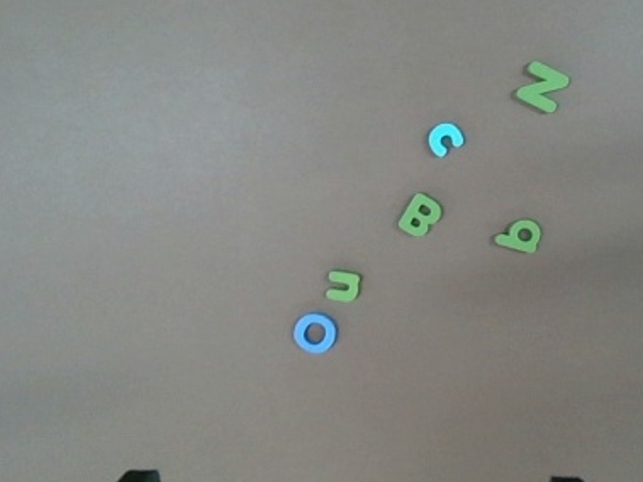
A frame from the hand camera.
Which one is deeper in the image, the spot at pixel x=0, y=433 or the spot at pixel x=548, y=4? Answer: the spot at pixel x=0, y=433
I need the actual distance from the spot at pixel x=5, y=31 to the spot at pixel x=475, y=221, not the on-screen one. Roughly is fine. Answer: around 38 centimeters
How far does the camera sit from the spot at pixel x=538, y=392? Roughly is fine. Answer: around 52 centimeters
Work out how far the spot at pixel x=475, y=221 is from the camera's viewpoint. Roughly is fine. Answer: around 51 centimeters
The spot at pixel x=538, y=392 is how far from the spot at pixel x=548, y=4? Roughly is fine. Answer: around 30 centimeters
